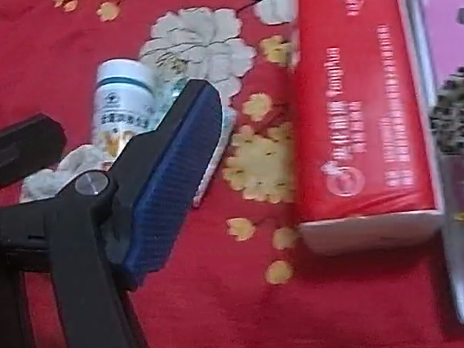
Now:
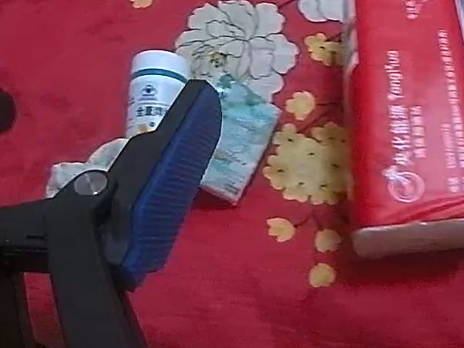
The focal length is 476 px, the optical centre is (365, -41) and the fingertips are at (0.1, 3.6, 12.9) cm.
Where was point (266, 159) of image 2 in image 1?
[225, 160]
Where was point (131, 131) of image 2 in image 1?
[98, 137]
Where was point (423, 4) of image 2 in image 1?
[364, 0]
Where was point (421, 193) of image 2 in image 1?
[361, 187]
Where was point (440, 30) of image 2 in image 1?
[380, 26]
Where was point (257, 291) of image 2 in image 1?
[219, 289]
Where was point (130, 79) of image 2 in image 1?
[96, 88]
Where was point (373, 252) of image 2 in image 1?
[328, 249]
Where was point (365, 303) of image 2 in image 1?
[324, 300]
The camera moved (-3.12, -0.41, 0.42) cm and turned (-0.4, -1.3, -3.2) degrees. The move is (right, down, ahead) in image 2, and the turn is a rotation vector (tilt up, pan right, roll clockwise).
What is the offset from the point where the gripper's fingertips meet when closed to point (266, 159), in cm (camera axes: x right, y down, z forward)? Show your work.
In image 1: (225, 160)
Lens distortion: too large to triangulate
Depth by eye ≈ 30.9 cm
Right of the camera ≈ -7.0 cm
Down from the camera ≈ 14.0 cm
From the fingertips = (right, down, depth) − fingertips = (-7.0, 14.0, 30.9) − (0.1, 3.6, 12.9) = (-7.1, 10.4, 18.0) cm
If I closed now, would that point be between the fingertips? no
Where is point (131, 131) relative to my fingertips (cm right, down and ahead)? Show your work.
In image 1: (98, 137)
Lens distortion: too large to triangulate
Depth by eye ≈ 28.7 cm
Right of the camera ≈ -16.4 cm
Down from the camera ≈ 12.0 cm
From the fingertips = (right, down, depth) − fingertips = (-16.4, 12.0, 28.7) − (0.1, 3.6, 12.9) = (-16.5, 8.4, 15.8) cm
If I closed now, would that point be between the fingertips? no
